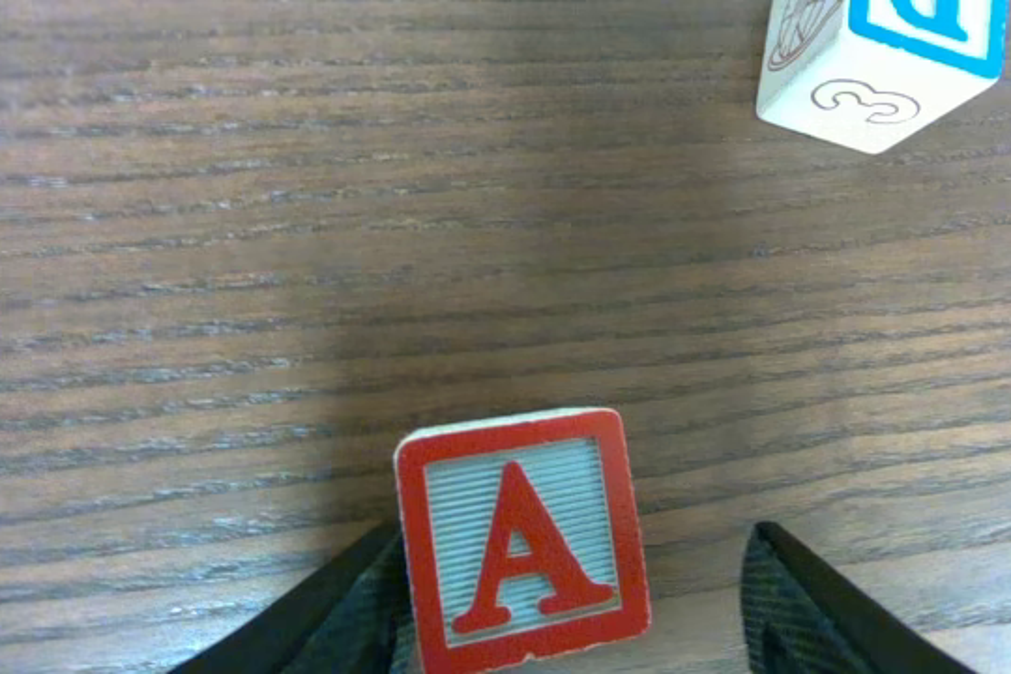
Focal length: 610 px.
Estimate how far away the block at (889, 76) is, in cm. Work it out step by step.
Physical size: about 4.0 cm
Opposite edges: (761, 76), (998, 76)
Size in the image = 998 - 761 = 237 px
Distance from the camera = focal length * physical size / size in the image = 610 * 4.0 / 237 = 10.3 cm
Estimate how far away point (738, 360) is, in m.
0.117
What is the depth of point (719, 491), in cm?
11.3
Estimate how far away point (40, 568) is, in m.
0.091
